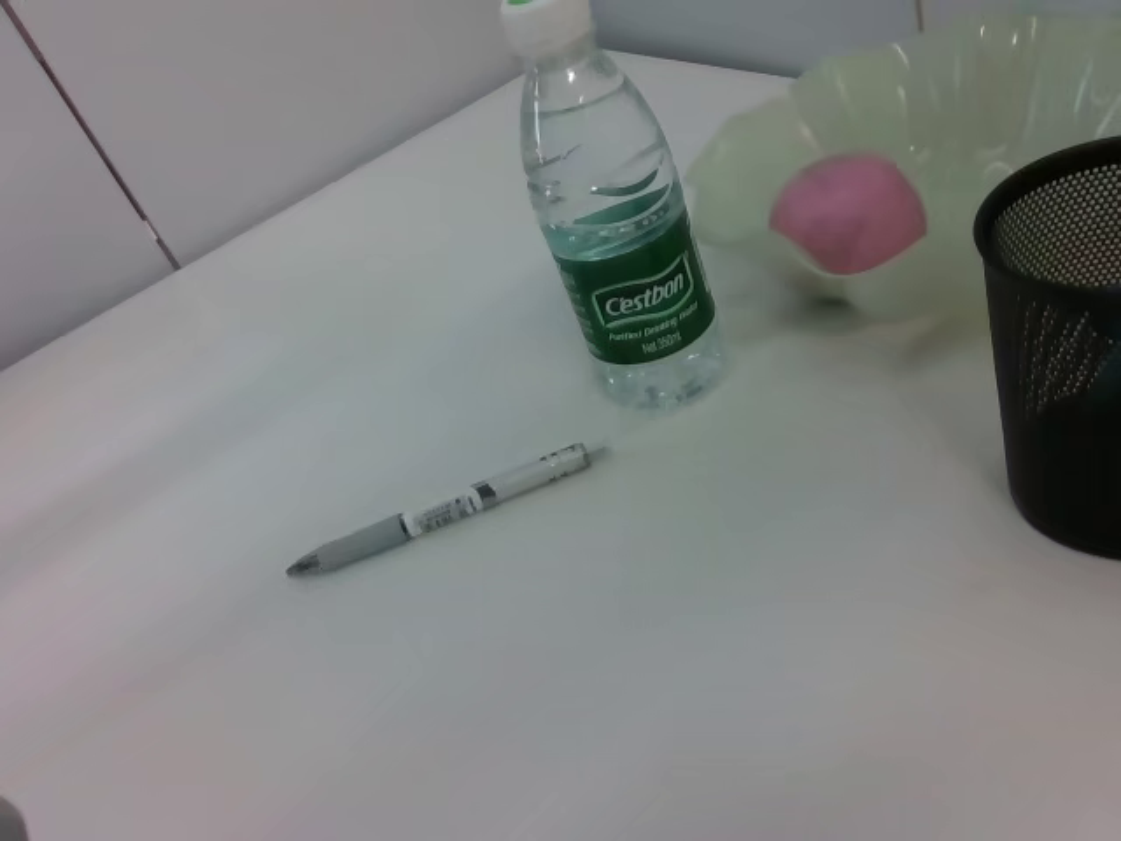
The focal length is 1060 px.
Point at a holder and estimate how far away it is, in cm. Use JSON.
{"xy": [1060, 353], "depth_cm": 29.8}
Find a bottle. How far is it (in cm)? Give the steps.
Position in the image: (622, 228)
Edge pixels: (536, 220), (677, 173)
Apparent span = √((677 - 536)² + (220 - 173)²) = 149 px
Actual span ≈ 6.0 cm
Distance from the camera = focal length × actual span / apparent span = 1060 × 6.0 / 149 = 42.7 cm
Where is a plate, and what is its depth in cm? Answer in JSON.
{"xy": [999, 123], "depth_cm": 53.4}
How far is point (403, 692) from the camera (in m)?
0.391
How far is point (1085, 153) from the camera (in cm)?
32.8
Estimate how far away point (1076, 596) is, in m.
0.331
